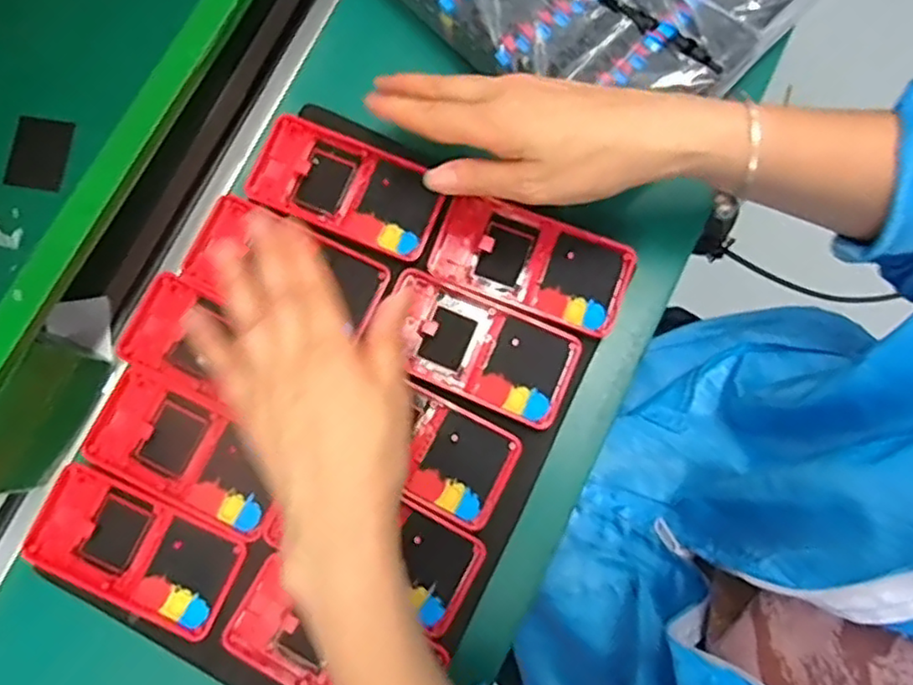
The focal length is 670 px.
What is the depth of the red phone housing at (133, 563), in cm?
40.0
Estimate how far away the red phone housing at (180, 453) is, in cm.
40.7
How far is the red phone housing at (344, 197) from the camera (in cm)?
43.8
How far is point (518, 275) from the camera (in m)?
0.420
